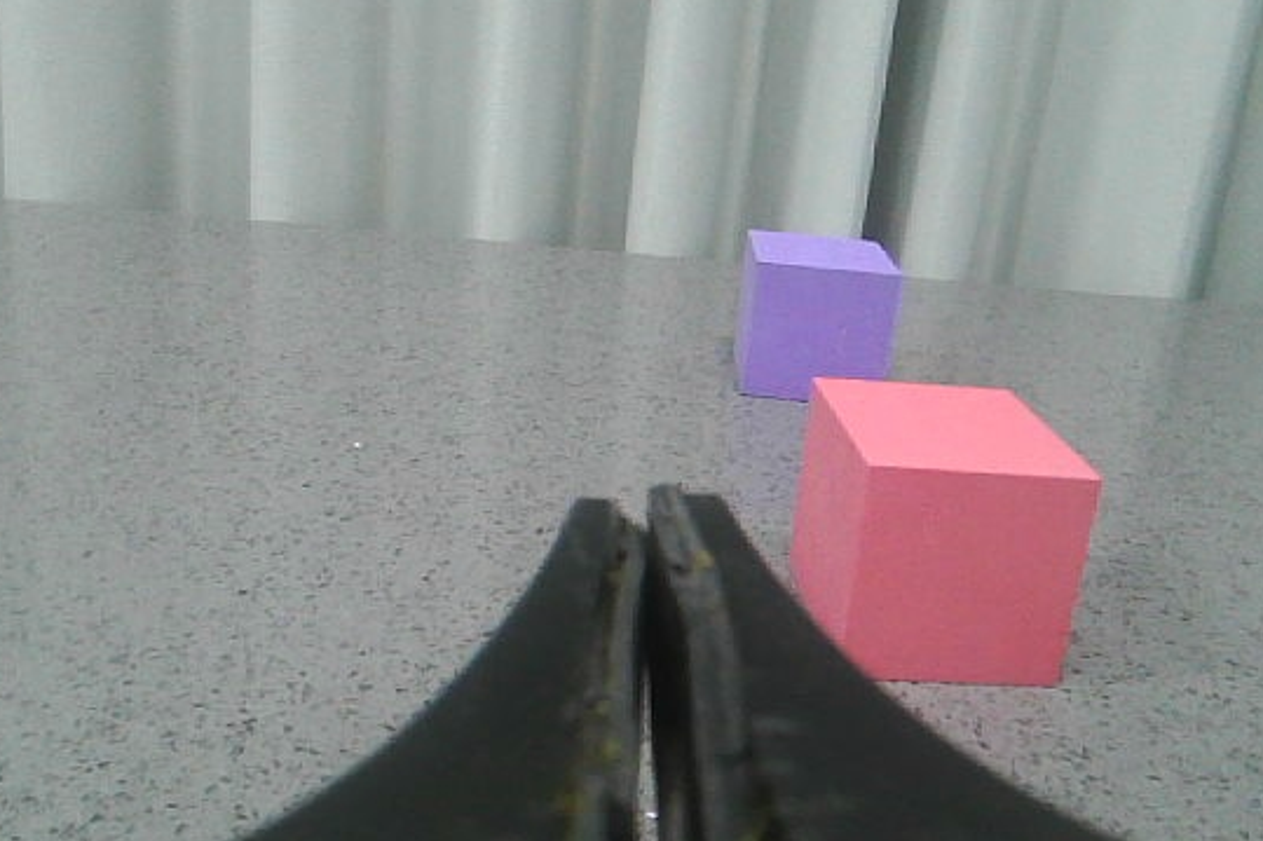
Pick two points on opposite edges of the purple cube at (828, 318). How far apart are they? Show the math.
Physical size: about 6.5 cm
Opposite edges: (741, 312), (895, 324)
Apparent size = sqrt((895 - 741)^2 + (324 - 312)^2) = 154 px
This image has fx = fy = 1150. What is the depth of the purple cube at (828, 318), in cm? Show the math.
Depth = focal length * physical size / apparent size = 1150 * 6.5 / 154 = 48.5 cm
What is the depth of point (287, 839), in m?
0.060
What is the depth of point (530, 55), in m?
0.685
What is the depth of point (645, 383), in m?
0.491
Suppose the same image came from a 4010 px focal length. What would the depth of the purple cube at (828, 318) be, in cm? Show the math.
Depth = focal length * physical size / apparent size = 4010 * 6.5 / 154 = 169.3 cm
